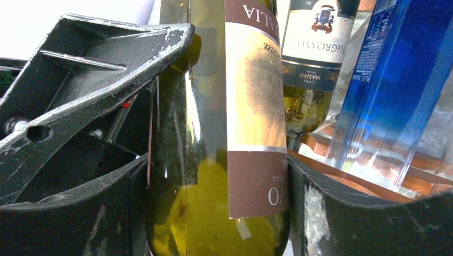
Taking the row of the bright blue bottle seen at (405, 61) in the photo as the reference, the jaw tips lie below it.
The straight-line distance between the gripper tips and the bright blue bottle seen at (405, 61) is 0.178m.
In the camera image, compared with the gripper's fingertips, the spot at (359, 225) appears lower.
